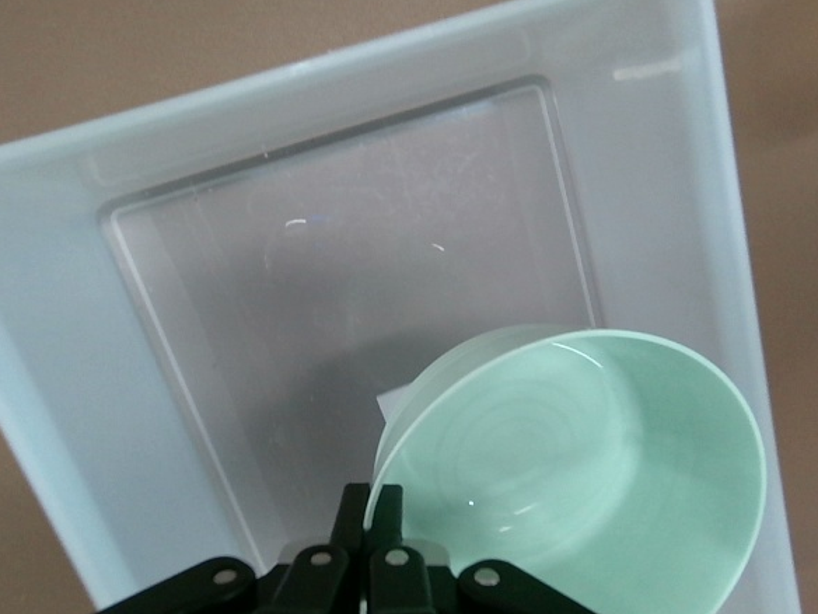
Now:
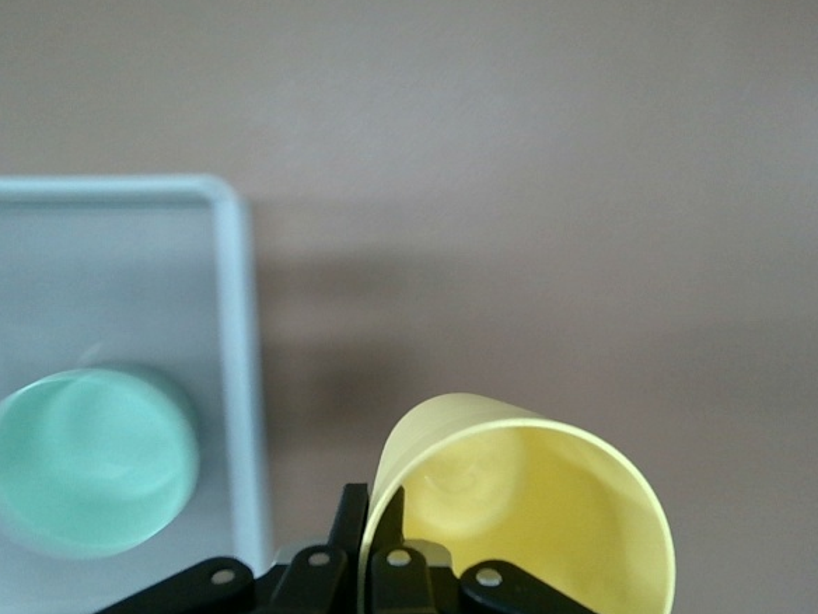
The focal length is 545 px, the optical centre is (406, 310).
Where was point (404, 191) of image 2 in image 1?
out of view
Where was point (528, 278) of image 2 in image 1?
out of view
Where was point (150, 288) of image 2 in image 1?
[459, 223]
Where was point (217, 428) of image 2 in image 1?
hidden
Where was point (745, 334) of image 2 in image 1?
out of view
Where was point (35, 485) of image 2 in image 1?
hidden
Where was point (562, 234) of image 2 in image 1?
out of view
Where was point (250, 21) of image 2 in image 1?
out of view
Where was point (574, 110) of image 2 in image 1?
out of view
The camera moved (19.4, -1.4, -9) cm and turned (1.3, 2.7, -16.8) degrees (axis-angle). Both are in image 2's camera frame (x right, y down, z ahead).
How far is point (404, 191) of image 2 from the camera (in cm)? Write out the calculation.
In image 1: out of view, so can't triangulate
Depth ≈ 36.9 cm
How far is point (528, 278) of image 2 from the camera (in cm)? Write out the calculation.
In image 1: out of view, so can't triangulate
Depth ≈ 39.3 cm
